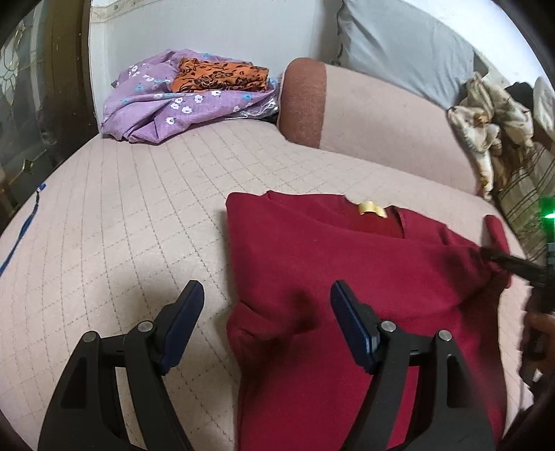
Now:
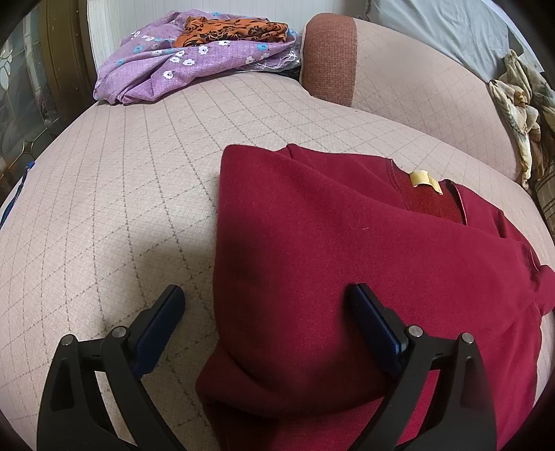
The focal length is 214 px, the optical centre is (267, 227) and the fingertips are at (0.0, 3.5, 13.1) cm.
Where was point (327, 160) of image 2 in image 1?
[295, 201]
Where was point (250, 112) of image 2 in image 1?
[238, 160]
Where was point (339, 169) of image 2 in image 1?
[304, 206]
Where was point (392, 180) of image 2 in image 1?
[343, 211]
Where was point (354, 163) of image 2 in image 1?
[314, 201]
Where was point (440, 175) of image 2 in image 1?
[387, 202]
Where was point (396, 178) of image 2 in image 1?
[346, 209]
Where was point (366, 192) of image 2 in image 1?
[324, 221]
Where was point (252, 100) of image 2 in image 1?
[239, 148]
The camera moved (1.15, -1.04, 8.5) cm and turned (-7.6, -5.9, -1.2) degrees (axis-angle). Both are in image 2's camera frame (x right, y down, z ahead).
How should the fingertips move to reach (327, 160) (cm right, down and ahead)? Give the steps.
Same point in image 1: (295, 201)
Lens distortion: too large to triangulate
Depth by eye ~ 16.9 cm
Right of the camera ~ 5.0 cm
Down from the camera ~ -5.6 cm
From the fingertips = (right, down, depth) - fingertips = (5.0, -5.6, 16.9) - (0.0, 3.5, 13.1) = (5.0, -9.1, 3.8) cm
Would the fingertips close on that exact spot? no
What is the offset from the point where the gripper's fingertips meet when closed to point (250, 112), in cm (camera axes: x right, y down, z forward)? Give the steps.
Same point in image 1: (238, 160)
Lens distortion: too large to triangulate
Depth by eye ~ 25.4 cm
Right of the camera ~ -2.2 cm
Down from the camera ~ -15.1 cm
From the fingertips = (right, down, depth) - fingertips = (-2.2, -15.1, 25.4) - (0.0, 3.5, 13.1) = (-2.2, -18.6, 12.3) cm
Would the fingertips close on that exact spot? no
